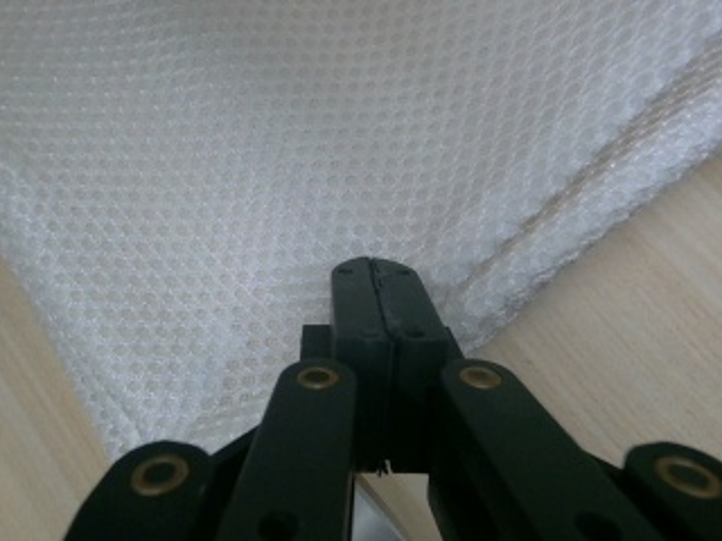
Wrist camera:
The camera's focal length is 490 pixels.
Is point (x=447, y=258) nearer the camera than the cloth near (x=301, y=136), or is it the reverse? point (x=447, y=258)
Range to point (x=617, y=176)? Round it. roughly 12 centimeters
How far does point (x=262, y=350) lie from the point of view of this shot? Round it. roughly 10 centimeters
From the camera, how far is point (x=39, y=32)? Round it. roughly 13 centimeters
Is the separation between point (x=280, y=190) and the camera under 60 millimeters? no
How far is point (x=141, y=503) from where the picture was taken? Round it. roughly 5 centimeters
